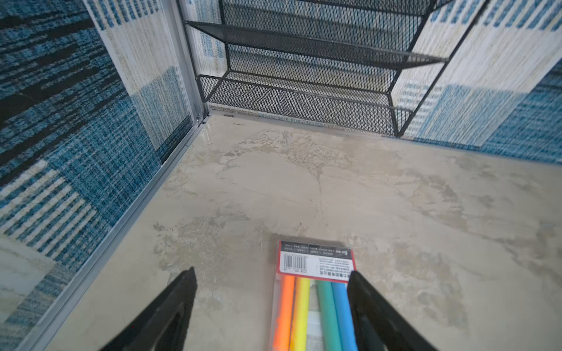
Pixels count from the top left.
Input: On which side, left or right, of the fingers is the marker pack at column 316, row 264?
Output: right
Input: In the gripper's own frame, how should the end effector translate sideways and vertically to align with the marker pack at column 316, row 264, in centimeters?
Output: 5.7cm right, then 10.8cm down
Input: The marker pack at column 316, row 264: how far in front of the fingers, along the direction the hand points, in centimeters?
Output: around 9.7cm
